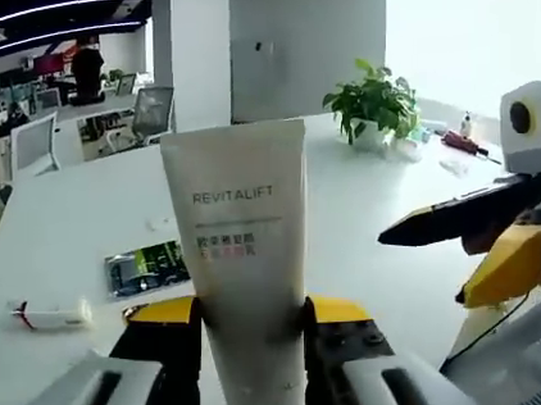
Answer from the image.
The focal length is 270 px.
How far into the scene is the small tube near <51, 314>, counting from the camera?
282 millimeters
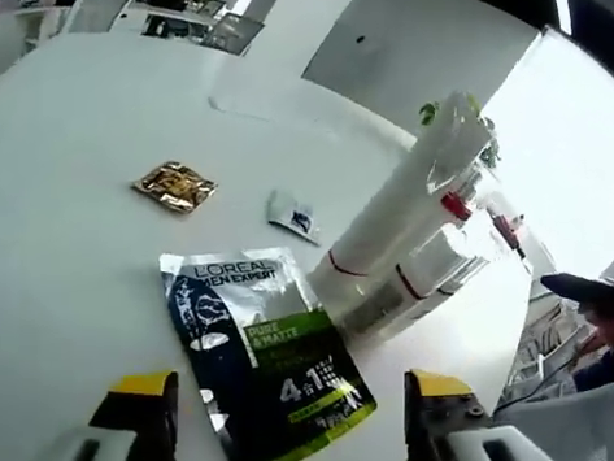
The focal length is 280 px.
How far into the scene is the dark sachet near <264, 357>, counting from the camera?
163 millimeters
